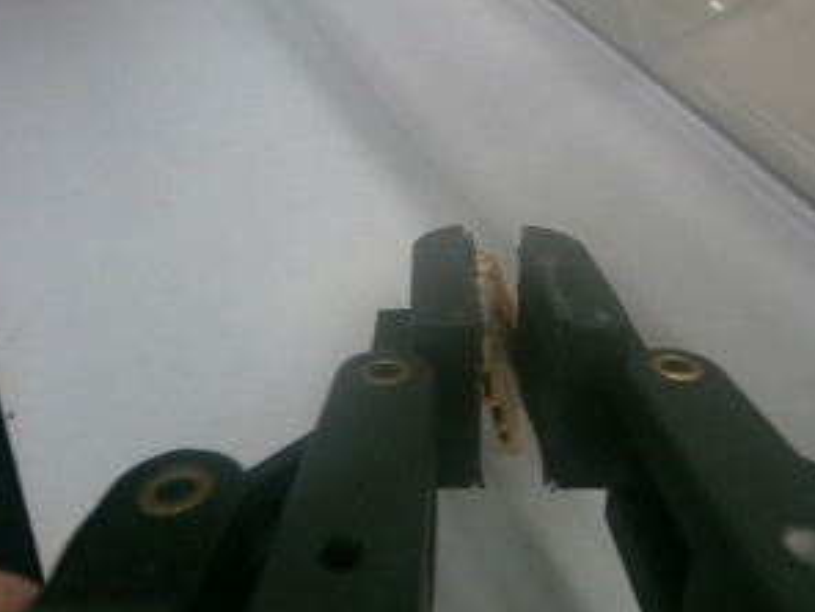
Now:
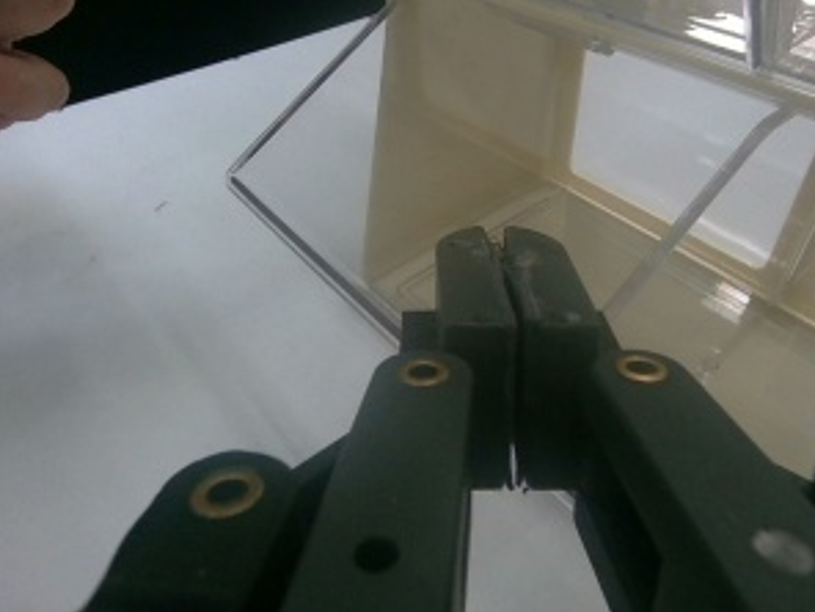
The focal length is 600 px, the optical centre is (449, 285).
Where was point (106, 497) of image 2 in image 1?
[116, 50]
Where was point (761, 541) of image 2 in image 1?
on the gripper
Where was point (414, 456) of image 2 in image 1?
on the gripper
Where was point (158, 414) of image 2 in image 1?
out of view
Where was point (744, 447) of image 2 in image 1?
on the gripper
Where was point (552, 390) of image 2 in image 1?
on the gripper
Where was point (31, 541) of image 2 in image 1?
[42, 80]
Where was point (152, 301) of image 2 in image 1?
out of view
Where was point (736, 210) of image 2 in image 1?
out of view
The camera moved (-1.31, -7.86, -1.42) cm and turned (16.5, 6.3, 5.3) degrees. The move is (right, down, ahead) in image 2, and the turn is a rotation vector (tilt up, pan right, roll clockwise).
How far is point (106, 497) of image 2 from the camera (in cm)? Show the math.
In image 1: (116, 50)
Lens distortion: small
Corrected for the turn = (116, 50) rotated by (-16.5, -6.3, -5.3) degrees = (35, 258)
Parallax in y = 258 - 497 = -239 px
Pixels from centre = 258 - 285 = -27 px
Depth = (focal length * move down - pixels from centre * move ahead) / parallax = (600 * (-7.86) - (-27) * (-1.42)) / (-239) = (-4716 - 38.34) / (-239) = -4754.34 / (-239) = 19.9 cm
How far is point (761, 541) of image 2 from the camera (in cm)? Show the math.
In image 1: it moves with the camera, so can't triangulate
Depth by eye: about 4.9 cm
